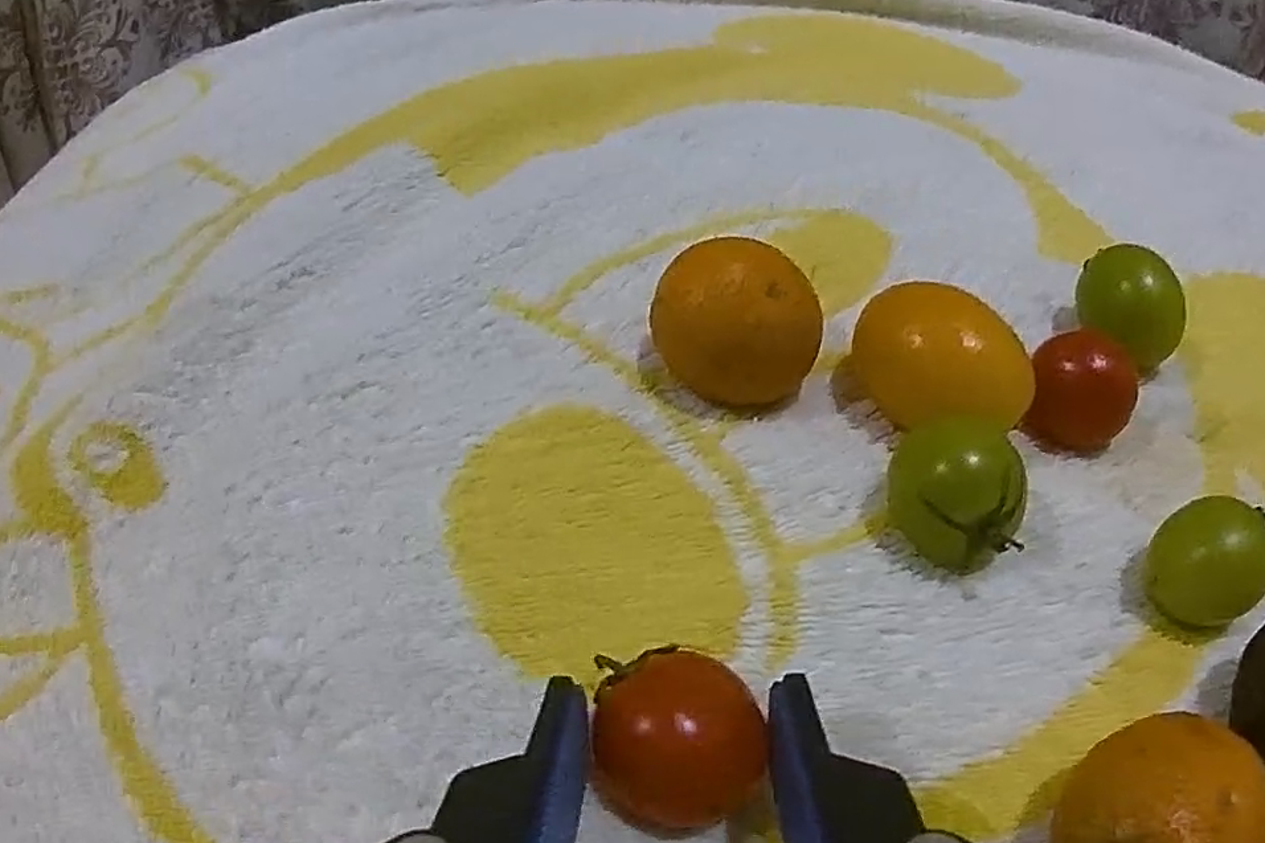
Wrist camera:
When the yellow fruit at pixel (941, 355) is pulled away from the orange at pixel (736, 322), which side of the yellow fruit at pixel (941, 355) goes last, right or left?
A) left
B) right
Answer:
A) left
To crop this photo so the orange at pixel (736, 322) stays in but the yellow fruit at pixel (941, 355) is cut off, which side should I trim from, left or right?
A) right
B) left
Answer:
A) right
For a grab at the centre of this view, which way should the robot correct to get the small red tomato at pixel (1084, 388), left or right?
A) left
B) right
Answer:
B) right
